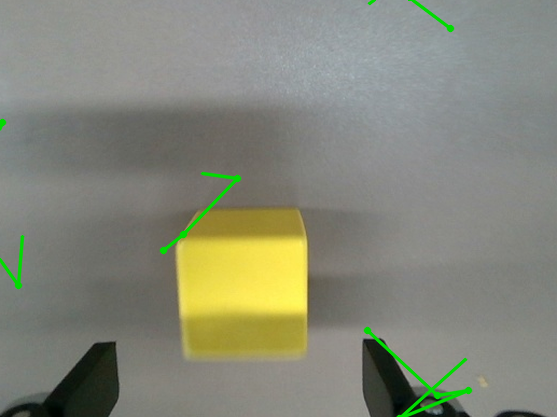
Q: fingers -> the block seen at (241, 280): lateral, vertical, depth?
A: Right 1 mm / up 31 mm / back 10 mm
